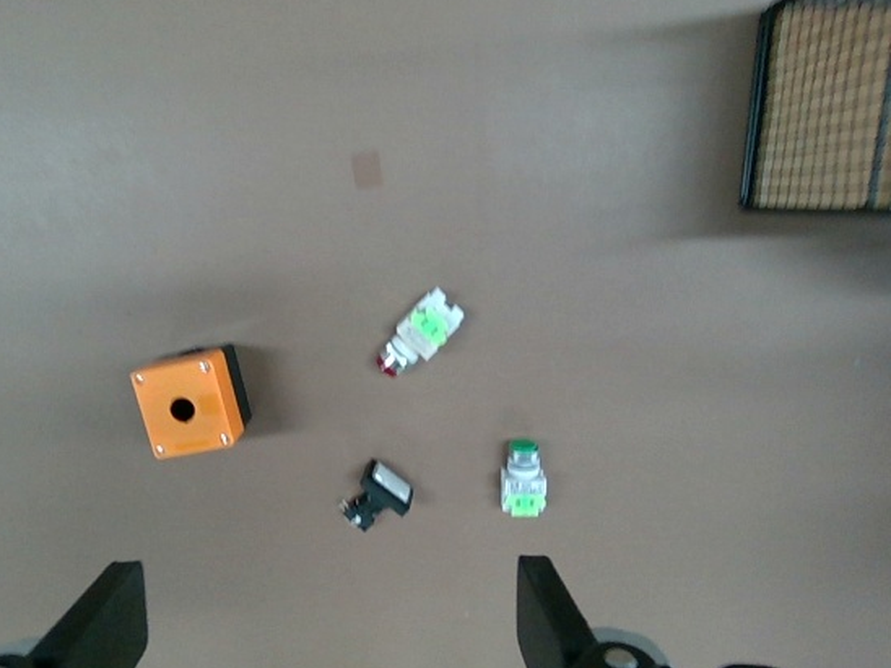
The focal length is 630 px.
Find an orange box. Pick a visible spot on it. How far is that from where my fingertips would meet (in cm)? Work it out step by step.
Where the fingertips would meet: at (336, 571), depth ≈ 16.4 cm
Orange box: at (192, 395), depth ≈ 52.3 cm
Ahead = object depth - fingertip depth = 52.3 - 16.4 = 35.9 cm
Right of the fingertips ≈ -14.2 cm
Down from the fingertips ≈ -1.1 cm
Total distance = sqrt(ahead^2 + right^2 + down^2) = sqrt(35.9^2 + (-14.2)^2 + (-1.1)^2) = 38.6 cm
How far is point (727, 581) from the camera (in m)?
0.597
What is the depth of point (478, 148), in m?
0.524
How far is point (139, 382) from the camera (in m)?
0.526
